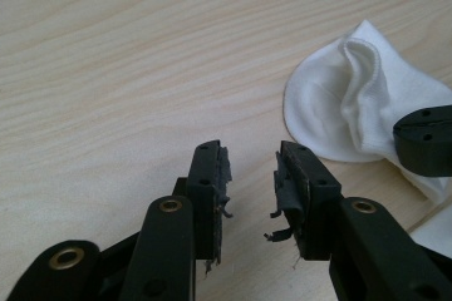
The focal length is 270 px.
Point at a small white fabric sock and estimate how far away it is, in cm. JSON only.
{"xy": [355, 88], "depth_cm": 12.3}
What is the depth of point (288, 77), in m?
0.169
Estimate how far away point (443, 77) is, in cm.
19.0
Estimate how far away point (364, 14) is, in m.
0.208
